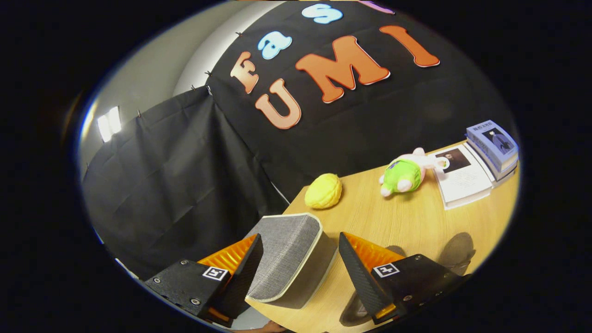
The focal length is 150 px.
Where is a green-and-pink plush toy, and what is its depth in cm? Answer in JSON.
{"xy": [406, 174], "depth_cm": 33.4}
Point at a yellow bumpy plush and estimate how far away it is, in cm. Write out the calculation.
Position in the image: (323, 190)
Edge pixels: (306, 191), (342, 191)
Size in the image = 342 − 306 = 36 px
True size ≈ 14.4 cm
Distance from the camera = focal length × true size / size in the image = 150 × 14.4 / 36 = 60.0 cm
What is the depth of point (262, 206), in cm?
102.2
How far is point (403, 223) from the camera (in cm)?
31.3
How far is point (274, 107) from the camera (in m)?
0.833
